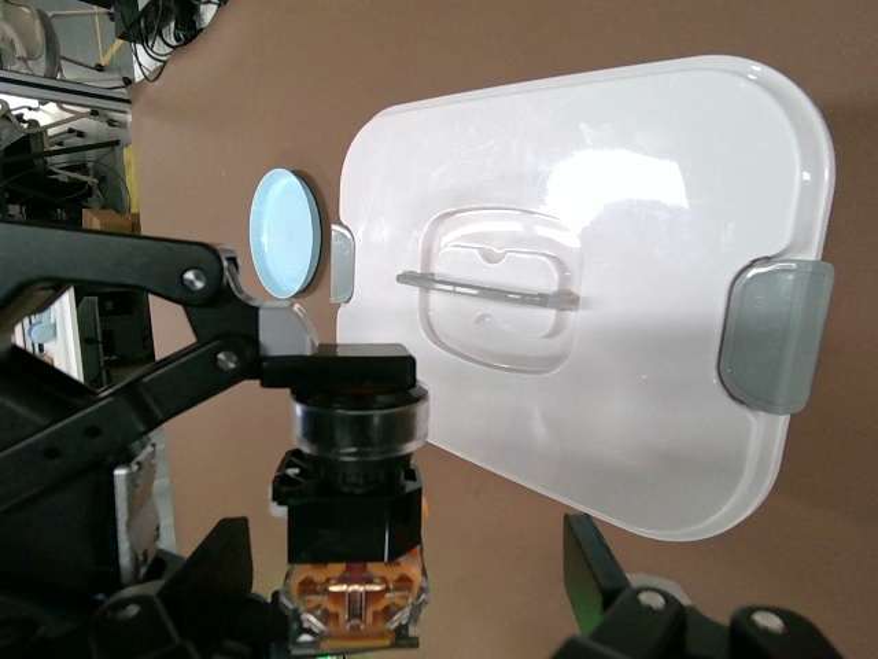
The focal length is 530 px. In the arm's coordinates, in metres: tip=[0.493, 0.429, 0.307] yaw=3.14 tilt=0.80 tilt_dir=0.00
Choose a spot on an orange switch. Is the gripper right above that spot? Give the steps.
Orange switch: at (351, 474)
Where the gripper would land: (407, 525)
Offset right in the image ≈ 0.006 m (as if seen from straight overhead; perspective puts the point's pixel left of the landing spot)
Offset up in the image ≈ 0.025 m
Image right, in the arm's axes = (cos(yaw), sin(yaw)) = (cos(3.14), sin(3.14)) = (-1.000, 0.002)
Image up, in the arm's axes = (-sin(yaw), cos(yaw)) = (-0.002, -1.000)
Move = offset right * image right + offset up * image up = 0.006 * (-1.000, 0.002) + 0.025 * (-0.002, -1.000) = (-0.006, -0.025) m
Goal = tip + move = (0.493, 0.429) + (-0.006, -0.025) = (0.487, 0.404) m
Length of the move = sqrt((-0.006)^2 + (-0.025)^2) = 0.026 m
Lined up (within 0.02 m)? 0.026 >= 0.02, so no
